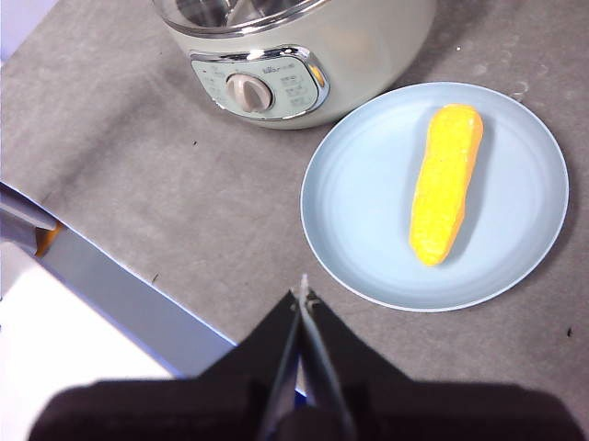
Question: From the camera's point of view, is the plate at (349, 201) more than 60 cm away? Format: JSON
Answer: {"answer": false}

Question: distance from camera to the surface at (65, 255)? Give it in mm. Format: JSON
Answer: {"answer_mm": 1469}

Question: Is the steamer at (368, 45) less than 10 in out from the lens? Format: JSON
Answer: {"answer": false}

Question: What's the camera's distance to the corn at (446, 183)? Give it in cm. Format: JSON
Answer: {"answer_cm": 30.7}

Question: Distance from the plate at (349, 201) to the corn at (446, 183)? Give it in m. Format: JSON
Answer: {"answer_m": 0.088}

